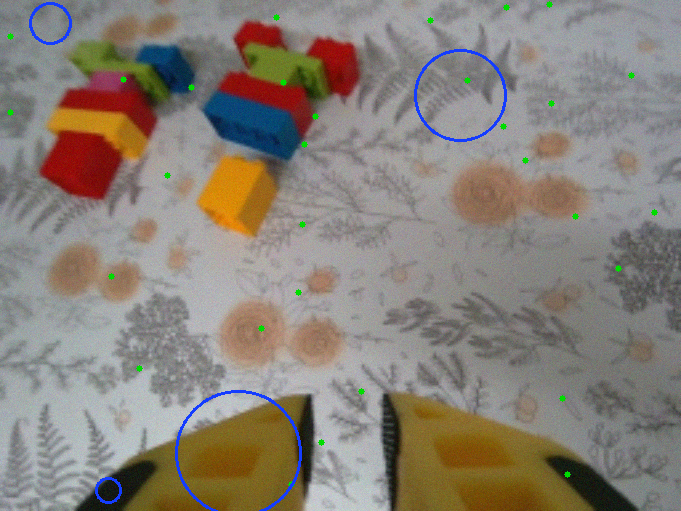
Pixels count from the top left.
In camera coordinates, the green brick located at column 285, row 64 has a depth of 29.3 centimetres.
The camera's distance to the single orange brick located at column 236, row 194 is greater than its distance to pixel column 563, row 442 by 5.0 centimetres.
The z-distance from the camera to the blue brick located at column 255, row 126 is 27.6 centimetres.
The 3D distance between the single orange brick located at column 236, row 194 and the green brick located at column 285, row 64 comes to 10.6 centimetres.
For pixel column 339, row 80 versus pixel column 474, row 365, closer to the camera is pixel column 474, row 365.
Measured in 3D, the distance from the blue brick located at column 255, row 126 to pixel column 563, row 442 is 25.7 centimetres.
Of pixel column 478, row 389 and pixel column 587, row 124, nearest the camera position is pixel column 478, row 389.
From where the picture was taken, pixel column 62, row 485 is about 24.1 centimetres away.
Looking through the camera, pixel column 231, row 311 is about 26.4 centimetres away.
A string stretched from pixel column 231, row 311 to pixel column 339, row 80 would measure 18.0 centimetres.
